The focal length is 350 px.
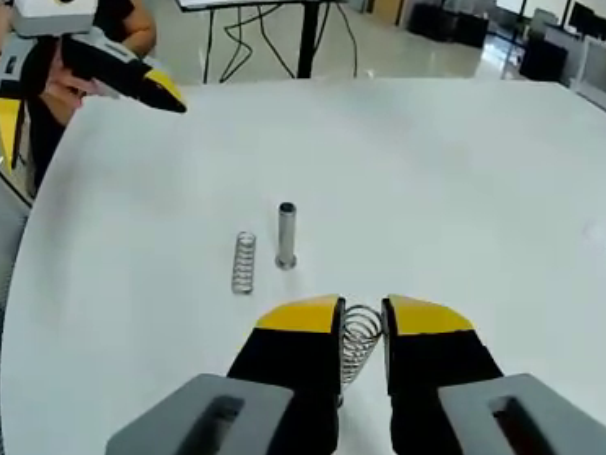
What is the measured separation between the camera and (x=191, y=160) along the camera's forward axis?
380mm

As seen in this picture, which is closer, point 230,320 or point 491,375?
point 491,375

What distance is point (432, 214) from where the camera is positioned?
0.351 m

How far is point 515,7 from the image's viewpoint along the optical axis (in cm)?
378.2

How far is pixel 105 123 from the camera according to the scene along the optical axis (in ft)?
1.386

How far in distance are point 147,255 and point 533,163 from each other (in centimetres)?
56.0

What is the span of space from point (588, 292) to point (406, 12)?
4779mm

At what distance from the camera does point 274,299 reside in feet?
0.838

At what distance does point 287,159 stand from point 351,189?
8.8 cm

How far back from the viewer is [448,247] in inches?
12.29

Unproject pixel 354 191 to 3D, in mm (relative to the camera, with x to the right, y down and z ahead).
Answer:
(55, -39, 368)

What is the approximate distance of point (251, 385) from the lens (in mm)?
71

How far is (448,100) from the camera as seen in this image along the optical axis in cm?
63.7

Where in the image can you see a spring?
(362, 338)

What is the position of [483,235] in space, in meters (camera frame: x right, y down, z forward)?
(0.187, 0.014, 0.329)

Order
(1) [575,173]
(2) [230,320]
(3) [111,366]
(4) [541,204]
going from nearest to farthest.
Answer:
(3) [111,366]
(2) [230,320]
(4) [541,204]
(1) [575,173]

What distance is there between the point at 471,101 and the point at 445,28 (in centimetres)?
427.1

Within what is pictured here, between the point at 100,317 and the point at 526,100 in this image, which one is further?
the point at 526,100
